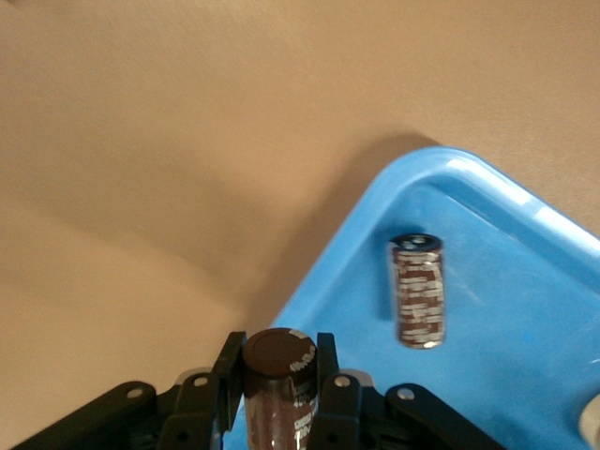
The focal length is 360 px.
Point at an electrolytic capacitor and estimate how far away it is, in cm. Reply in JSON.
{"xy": [415, 255], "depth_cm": 19.4}
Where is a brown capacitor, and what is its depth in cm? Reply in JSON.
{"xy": [279, 355], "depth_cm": 13.8}
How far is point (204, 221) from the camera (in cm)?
22.7
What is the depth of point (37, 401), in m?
0.287
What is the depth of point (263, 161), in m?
0.212
